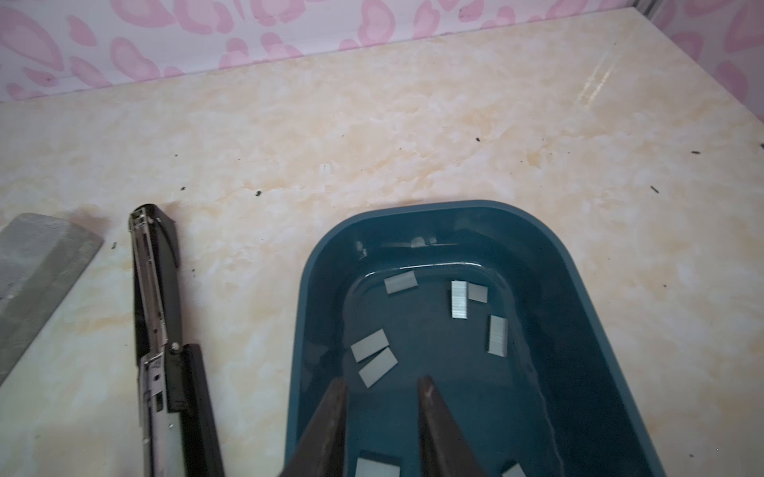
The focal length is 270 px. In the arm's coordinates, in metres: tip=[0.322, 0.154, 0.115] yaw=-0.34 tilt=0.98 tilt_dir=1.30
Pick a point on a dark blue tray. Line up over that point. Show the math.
Dark blue tray: pixel (314, 264)
Where the gripper would land: (393, 394)
Offset right in the image ≈ -0.044 m
Offset up in the image ≈ 0.068 m
Image right, in the arm's axes = (cos(yaw), sin(yaw)) = (cos(-0.34), sin(-0.34)) = (0.943, -0.333)
Image up, in the arm's axes = (-sin(yaw), cos(yaw)) = (0.333, 0.943)
Move = offset right × image right + offset up × image up = -0.044 × (0.943, -0.333) + 0.068 × (0.333, 0.943) = (-0.019, 0.079) m
New position = tip + move = (0.322, 0.154) + (-0.019, 0.079) = (0.303, 0.233) m
Distance to move = √((-0.019)² + 0.079²) = 0.081 m
Lined up before moving (within 0.02 m)? 0.081 ≥ 0.02, so no
